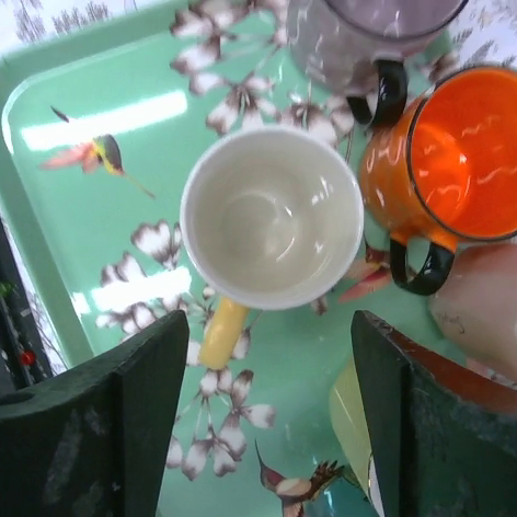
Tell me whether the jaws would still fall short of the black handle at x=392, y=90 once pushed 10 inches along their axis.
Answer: No.
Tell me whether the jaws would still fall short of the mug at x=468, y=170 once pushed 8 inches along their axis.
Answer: No.
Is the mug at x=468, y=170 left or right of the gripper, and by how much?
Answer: Close to 5.3 inches right.
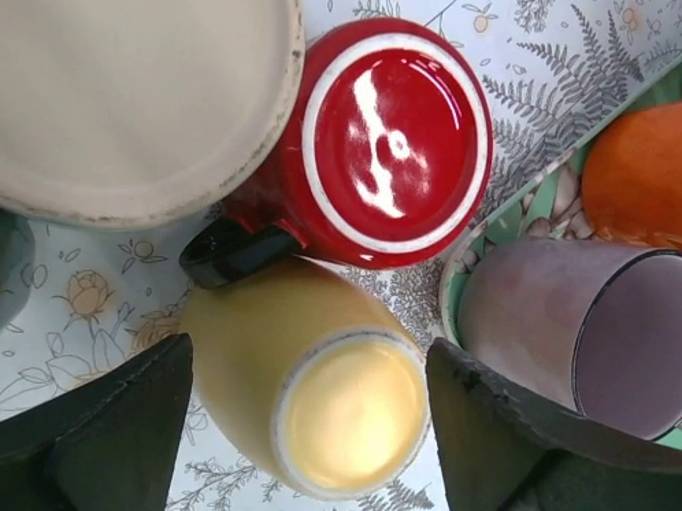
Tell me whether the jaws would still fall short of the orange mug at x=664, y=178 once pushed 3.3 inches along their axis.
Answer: Yes.
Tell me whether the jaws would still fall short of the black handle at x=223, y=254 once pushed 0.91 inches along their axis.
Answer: Yes.
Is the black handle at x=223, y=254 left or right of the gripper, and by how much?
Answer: Close to 1.2 inches left.
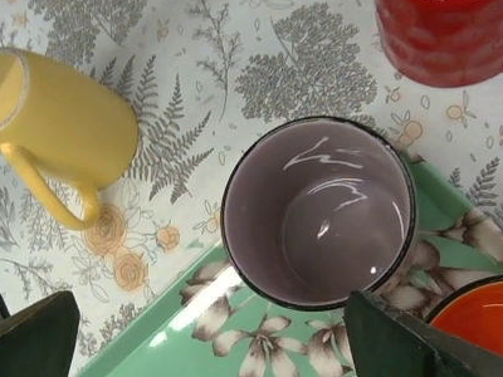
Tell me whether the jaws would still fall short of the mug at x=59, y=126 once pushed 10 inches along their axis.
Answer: No.
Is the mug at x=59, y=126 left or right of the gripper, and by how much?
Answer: Close to 3.8 inches left.
